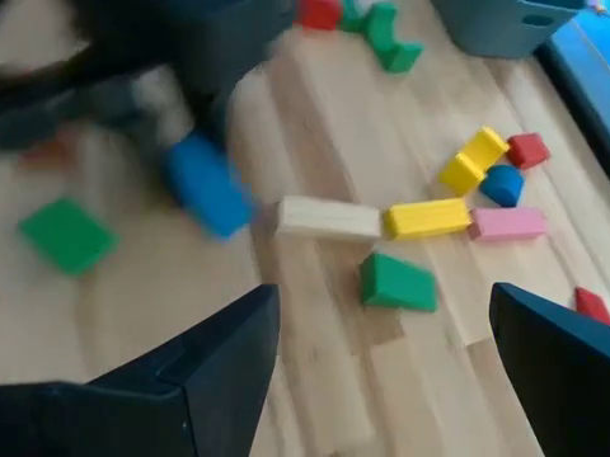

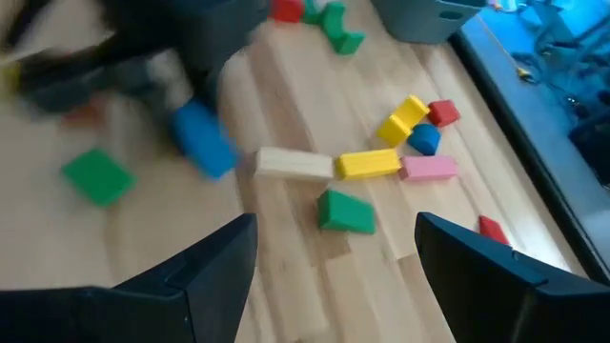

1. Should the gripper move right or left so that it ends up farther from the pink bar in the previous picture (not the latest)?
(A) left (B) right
(A)
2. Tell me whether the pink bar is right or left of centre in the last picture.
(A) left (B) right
(B)
